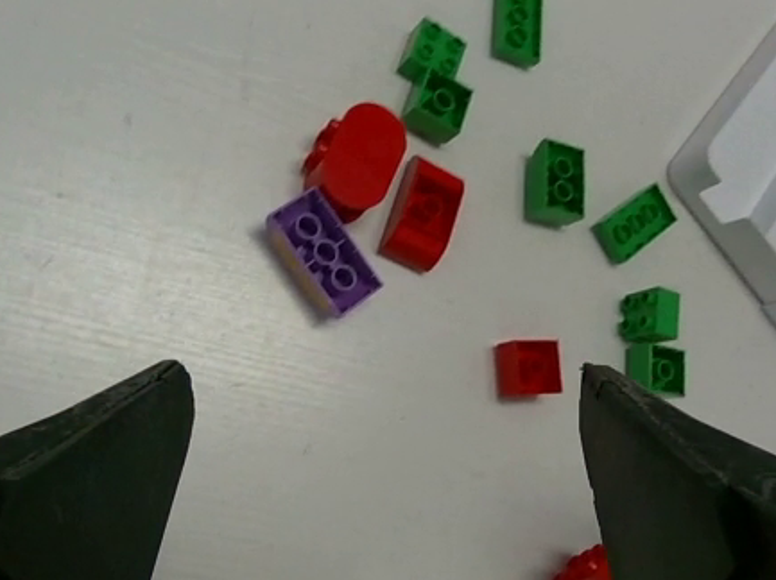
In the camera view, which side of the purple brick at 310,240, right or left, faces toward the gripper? right
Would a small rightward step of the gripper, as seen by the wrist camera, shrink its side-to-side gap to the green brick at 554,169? yes
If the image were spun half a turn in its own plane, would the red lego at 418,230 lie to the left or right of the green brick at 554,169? right
